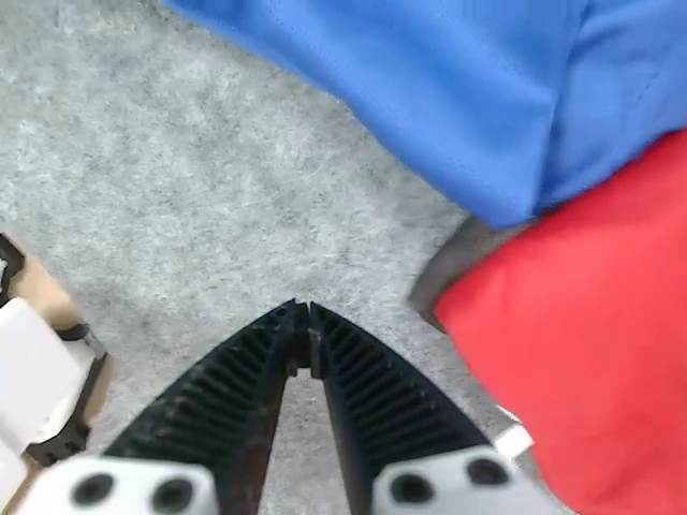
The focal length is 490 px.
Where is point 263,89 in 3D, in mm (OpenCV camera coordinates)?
(-26, -58, 175)

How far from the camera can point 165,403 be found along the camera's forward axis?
93 millimetres

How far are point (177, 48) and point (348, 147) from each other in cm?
6.8

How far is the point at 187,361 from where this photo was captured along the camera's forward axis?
229 mm

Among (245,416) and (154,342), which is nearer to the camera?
(245,416)

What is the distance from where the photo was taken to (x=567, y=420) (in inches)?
6.87

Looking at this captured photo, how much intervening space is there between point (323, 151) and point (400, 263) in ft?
0.188

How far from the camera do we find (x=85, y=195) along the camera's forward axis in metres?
0.195

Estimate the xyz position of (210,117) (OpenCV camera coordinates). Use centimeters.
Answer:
(-4.6, -4.9, 18.0)

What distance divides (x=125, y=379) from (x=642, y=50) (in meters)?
0.245

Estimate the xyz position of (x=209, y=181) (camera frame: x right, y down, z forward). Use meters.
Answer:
(-0.050, -0.027, 0.191)

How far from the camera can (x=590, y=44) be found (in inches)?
5.87

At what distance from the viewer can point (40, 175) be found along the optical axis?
19.2 cm

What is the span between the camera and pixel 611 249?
14.3 centimetres

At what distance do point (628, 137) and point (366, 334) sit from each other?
104 mm

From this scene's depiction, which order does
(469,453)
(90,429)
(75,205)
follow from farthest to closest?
1. (90,429)
2. (75,205)
3. (469,453)

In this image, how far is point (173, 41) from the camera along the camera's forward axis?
16.9cm

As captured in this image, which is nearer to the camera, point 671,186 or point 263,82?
point 671,186

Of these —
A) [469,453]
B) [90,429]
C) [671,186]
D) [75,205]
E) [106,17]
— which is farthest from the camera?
[90,429]

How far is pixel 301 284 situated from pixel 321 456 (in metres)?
0.103

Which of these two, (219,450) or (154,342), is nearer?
(219,450)

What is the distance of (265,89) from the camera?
17.5 centimetres

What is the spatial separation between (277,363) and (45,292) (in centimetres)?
15.6
